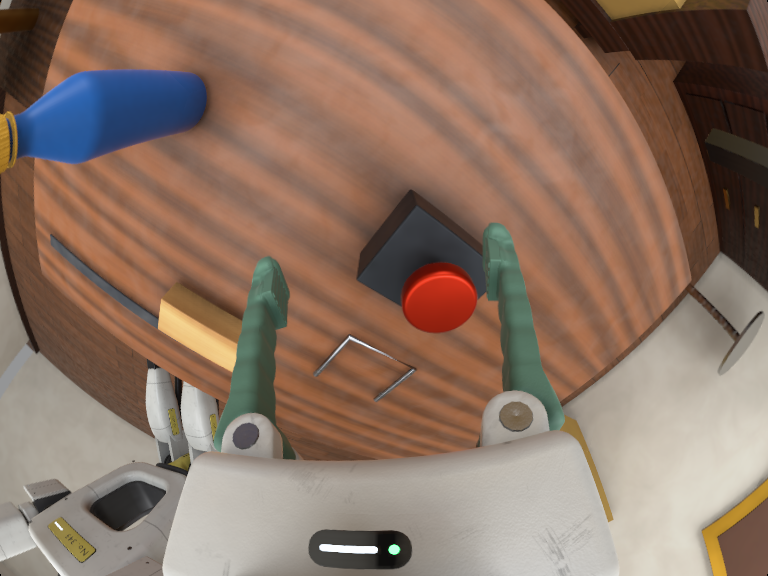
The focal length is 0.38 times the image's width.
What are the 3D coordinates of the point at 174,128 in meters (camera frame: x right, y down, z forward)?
(-0.171, -0.130, 0.166)

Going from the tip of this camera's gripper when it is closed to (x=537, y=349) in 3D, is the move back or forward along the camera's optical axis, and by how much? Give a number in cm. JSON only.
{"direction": "back", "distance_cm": 9.1}

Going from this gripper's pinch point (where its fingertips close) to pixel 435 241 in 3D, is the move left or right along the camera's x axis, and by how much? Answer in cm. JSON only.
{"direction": "right", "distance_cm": 4.1}

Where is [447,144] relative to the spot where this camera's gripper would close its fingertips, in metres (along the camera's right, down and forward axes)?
(0.056, -0.104, 0.044)

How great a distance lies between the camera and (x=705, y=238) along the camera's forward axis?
1.04 metres

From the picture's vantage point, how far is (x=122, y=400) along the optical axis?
203.2 centimetres

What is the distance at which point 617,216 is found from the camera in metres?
0.25

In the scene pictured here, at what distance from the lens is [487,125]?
0.21 meters

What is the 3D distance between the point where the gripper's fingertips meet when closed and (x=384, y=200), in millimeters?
95

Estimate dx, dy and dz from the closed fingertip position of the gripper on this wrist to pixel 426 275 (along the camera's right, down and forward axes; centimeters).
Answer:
(3.0, 0.9, 1.4)

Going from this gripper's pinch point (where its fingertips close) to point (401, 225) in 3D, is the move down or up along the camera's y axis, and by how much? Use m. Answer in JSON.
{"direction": "up", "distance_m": 0.029}

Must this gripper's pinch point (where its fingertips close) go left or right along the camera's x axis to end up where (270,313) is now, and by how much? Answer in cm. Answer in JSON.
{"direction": "left", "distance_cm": 5.9}

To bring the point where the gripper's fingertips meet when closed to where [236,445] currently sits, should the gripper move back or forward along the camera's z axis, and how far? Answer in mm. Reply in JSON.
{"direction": "back", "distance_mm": 109}

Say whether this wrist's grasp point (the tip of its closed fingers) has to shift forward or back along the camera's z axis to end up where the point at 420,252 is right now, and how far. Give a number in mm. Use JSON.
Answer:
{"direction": "forward", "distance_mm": 46}

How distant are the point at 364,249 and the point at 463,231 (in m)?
0.09

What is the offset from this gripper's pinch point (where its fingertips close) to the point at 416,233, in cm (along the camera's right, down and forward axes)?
(2.6, -2.4, 3.7)

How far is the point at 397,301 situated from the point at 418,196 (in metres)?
0.09

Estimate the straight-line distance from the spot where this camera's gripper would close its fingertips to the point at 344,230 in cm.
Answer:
10.2

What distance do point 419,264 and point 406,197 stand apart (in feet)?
0.19

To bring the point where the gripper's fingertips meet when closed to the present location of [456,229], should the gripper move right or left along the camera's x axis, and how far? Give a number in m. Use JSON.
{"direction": "right", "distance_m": 0.062}
